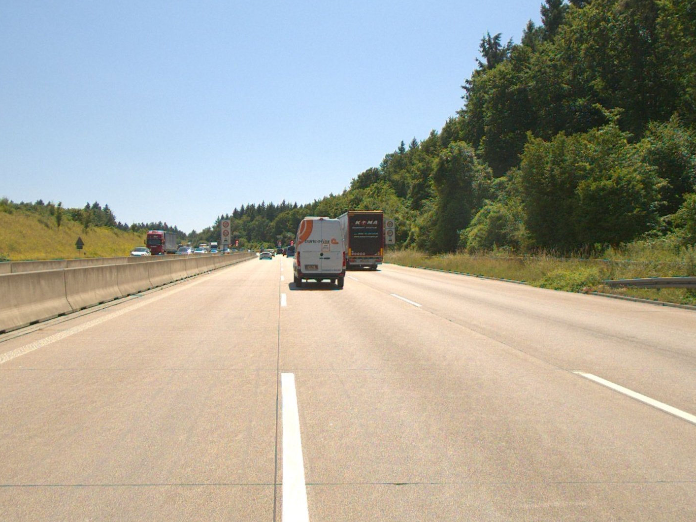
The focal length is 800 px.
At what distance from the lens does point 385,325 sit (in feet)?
52.1

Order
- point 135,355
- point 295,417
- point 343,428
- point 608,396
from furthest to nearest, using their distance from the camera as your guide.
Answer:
point 135,355
point 608,396
point 295,417
point 343,428

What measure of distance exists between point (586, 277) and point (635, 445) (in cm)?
2444

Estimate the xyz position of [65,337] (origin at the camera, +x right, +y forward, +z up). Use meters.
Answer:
(-4.86, 13.54, -1.25)

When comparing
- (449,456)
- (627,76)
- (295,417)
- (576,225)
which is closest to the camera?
(449,456)

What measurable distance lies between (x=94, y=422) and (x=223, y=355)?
4344 mm

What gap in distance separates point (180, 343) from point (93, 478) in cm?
745

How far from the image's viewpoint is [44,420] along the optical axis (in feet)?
22.8

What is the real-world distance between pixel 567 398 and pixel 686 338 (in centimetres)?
681

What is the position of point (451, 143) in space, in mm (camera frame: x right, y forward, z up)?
(9711, 74831, 10543)

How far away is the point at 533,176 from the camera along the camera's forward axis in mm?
44509

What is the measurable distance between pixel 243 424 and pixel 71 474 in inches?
70.6

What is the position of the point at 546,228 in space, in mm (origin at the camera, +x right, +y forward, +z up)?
(11485, 46518, 1781)

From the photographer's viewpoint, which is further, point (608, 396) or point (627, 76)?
point (627, 76)

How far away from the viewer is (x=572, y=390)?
872 cm

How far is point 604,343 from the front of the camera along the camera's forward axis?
13.3 m

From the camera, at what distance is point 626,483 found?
17.4ft

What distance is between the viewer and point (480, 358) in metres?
11.2

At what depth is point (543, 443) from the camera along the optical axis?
6.31 metres

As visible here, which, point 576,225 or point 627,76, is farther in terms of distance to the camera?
point 627,76

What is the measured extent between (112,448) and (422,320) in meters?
11.5

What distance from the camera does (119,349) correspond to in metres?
11.9

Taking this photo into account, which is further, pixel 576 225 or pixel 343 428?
pixel 576 225
